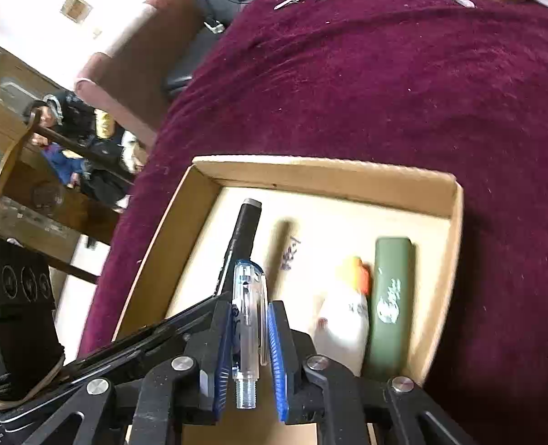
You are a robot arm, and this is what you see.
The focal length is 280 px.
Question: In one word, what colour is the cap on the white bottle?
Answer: Orange

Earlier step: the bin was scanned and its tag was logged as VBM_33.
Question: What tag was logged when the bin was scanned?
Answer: VBM_33

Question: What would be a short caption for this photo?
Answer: Gripper holding a pen over a box

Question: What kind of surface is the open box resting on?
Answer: The box is resting on a surface covered with a dark purple cloth.

Question: How far away does the dark green case at pixel [391, 302] sit from the point where this was shot?
Answer: Approximately 4.9 inches

Question: Depth of the black marker at pixel [243, 229] from the viewer?
Answer: Approximately 6.8 inches

